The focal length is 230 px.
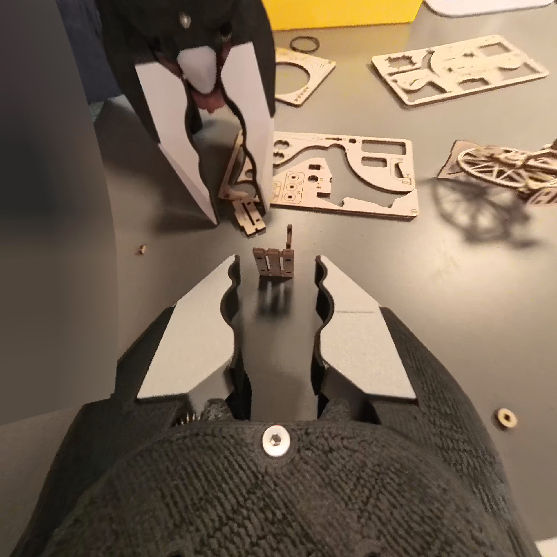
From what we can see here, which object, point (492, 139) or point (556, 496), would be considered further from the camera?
point (492, 139)

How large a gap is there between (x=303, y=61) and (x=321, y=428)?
37.2cm

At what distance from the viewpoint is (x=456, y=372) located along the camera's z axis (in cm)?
14.2

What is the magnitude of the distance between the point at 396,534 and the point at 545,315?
0.194 m

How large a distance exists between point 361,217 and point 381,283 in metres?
0.059

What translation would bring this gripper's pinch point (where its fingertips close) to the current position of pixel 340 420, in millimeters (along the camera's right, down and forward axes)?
(15, 48, -97)

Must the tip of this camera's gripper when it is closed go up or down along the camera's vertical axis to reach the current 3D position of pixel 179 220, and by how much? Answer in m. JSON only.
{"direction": "up", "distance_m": 0.035}

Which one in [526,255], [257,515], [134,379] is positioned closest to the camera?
[257,515]

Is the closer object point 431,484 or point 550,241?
point 431,484

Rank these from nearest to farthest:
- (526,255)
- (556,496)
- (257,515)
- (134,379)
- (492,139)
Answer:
(257,515), (134,379), (556,496), (526,255), (492,139)

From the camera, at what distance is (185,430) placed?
2.04 inches

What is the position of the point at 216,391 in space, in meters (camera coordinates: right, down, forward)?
(-0.018, 0.033, 0.069)

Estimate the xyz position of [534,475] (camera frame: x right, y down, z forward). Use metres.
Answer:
(0.132, 0.102, 0.121)

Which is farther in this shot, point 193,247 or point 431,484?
point 193,247

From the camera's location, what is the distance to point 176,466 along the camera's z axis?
4.6 cm

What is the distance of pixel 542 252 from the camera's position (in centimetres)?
17.1

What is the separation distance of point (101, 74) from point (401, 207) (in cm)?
29.9

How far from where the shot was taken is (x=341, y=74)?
0.893 ft

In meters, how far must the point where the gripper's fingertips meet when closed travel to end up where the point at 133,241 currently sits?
0.124

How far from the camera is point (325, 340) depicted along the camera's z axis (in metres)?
0.079

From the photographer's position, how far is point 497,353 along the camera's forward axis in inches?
5.72

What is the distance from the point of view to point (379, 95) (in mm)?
253

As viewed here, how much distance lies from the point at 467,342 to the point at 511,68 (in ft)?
1.069

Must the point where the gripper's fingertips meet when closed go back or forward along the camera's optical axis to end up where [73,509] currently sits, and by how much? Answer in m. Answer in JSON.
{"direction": "back", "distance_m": 0.109}

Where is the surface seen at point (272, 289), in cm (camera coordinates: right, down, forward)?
(-0.4, 0.8, 16.9)

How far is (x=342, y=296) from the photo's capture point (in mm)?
99

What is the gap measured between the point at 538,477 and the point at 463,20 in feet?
1.622
